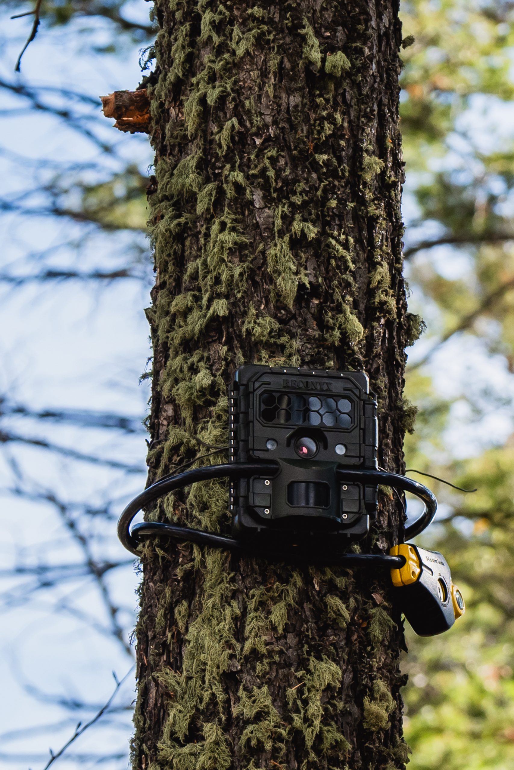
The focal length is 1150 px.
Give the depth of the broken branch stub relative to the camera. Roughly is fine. About 45 in
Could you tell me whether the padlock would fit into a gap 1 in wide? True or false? False
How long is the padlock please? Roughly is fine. About 3 in
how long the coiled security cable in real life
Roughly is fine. About 10 in
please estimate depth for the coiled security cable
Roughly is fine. About 35 in
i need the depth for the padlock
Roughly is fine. About 36 in
